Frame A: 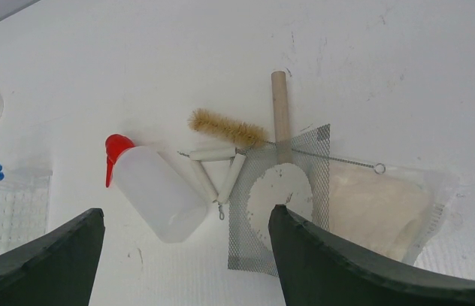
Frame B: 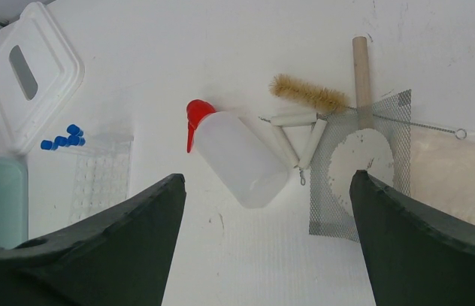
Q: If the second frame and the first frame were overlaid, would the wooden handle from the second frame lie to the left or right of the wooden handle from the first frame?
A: Right.
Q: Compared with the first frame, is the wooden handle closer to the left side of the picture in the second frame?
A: No.
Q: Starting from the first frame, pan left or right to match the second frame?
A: Left.
